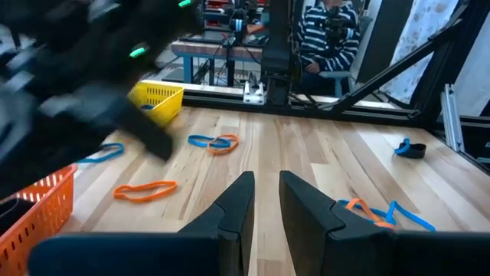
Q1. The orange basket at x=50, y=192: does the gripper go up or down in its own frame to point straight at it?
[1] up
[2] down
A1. 2

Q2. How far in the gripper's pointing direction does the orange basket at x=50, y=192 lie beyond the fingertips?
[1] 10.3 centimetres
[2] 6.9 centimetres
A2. 1

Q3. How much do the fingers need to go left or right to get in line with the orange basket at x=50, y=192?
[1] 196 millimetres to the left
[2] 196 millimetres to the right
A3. 1

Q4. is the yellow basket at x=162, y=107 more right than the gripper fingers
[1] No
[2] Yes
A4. 1

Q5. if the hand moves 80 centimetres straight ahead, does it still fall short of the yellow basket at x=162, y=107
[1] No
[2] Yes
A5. 1

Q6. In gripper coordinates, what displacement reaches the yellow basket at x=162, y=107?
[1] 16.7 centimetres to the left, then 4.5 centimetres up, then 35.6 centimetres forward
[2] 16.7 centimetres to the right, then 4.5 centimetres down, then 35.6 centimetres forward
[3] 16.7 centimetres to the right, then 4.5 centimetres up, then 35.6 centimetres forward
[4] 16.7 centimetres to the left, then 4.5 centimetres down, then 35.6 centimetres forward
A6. 4

